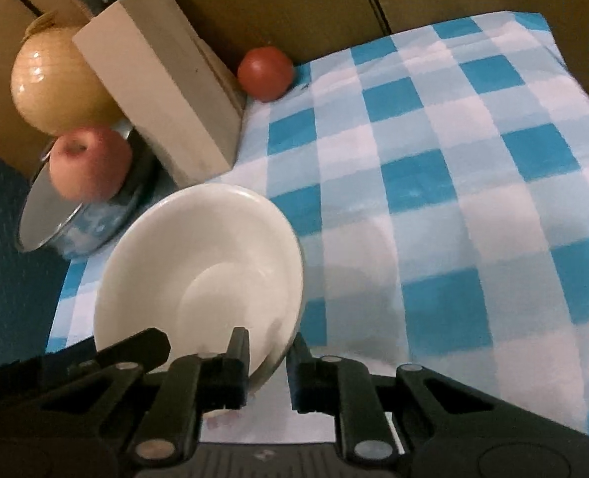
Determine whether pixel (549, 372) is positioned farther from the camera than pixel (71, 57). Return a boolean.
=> False
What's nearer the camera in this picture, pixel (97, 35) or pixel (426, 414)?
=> Pixel (426, 414).
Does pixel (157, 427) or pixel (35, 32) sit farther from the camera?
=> Pixel (35, 32).
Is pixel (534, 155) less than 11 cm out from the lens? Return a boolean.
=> False
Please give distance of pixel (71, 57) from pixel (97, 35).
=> 5.2 cm.
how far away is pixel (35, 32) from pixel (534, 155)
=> 51.7 cm.
